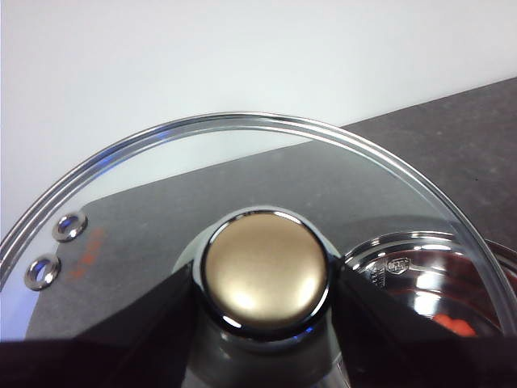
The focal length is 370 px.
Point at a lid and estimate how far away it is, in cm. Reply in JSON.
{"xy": [133, 213], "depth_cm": 78.5}
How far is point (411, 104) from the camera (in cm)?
87.4
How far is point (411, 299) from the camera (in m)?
0.40
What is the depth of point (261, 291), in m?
0.10
